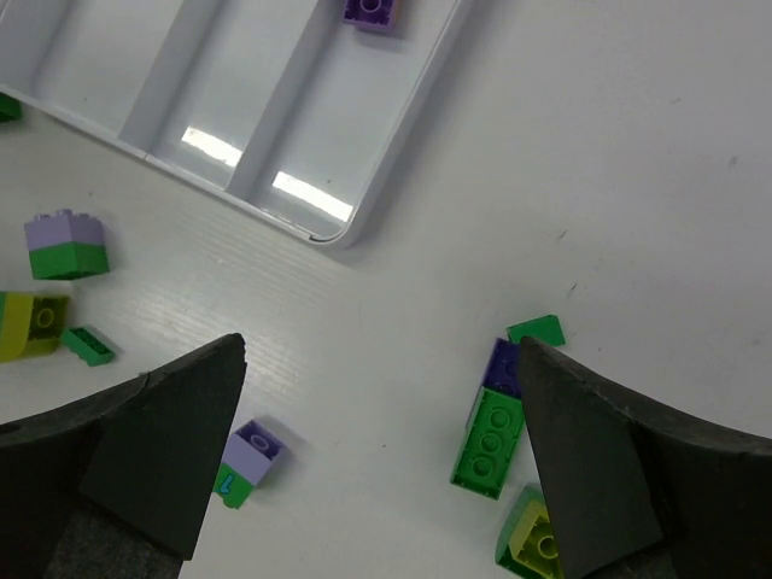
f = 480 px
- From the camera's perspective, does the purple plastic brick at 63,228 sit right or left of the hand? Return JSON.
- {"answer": "left"}
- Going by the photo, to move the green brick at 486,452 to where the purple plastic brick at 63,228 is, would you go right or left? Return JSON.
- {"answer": "left"}
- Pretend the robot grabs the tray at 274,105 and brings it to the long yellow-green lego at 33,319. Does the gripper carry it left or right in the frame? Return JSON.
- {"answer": "left"}
